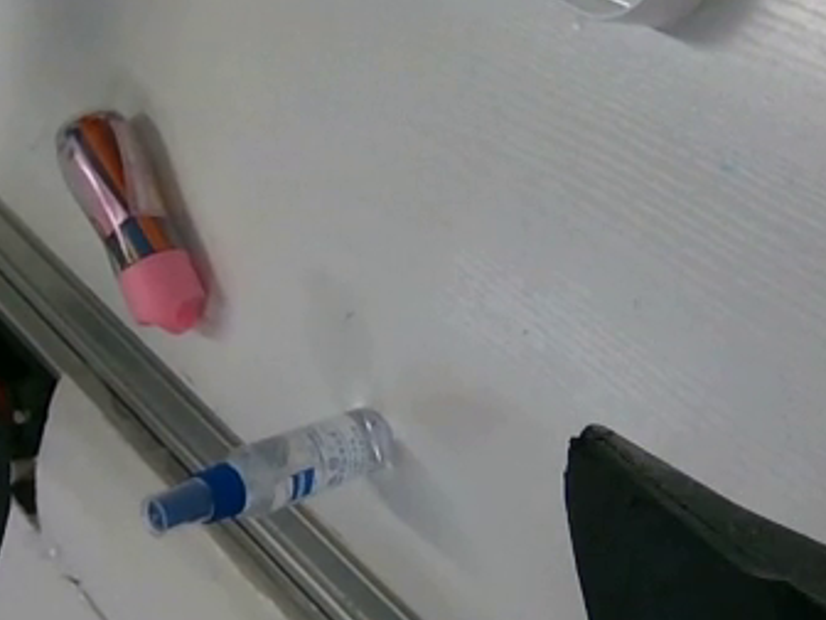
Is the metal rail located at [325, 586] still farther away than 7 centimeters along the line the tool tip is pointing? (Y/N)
Y
